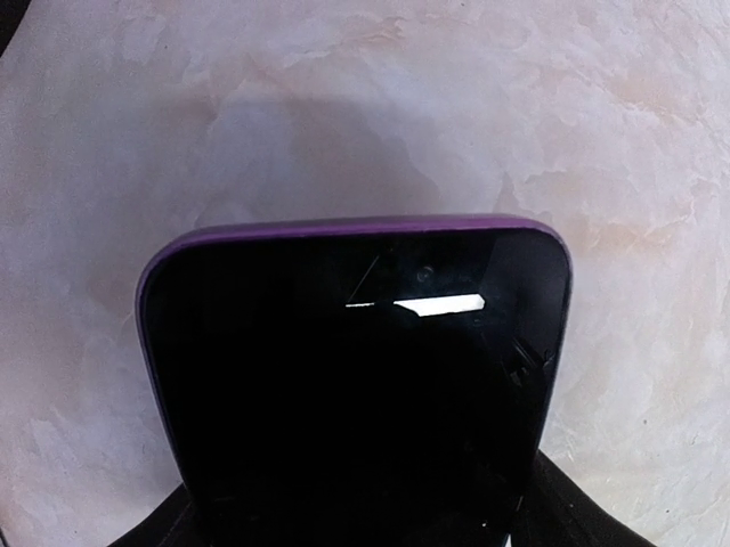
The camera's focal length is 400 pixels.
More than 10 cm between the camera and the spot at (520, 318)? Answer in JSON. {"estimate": false}
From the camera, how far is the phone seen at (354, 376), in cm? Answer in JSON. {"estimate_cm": 6.9}
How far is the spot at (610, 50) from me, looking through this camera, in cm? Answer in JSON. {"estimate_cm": 10.7}
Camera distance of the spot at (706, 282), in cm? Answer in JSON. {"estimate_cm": 11.2}
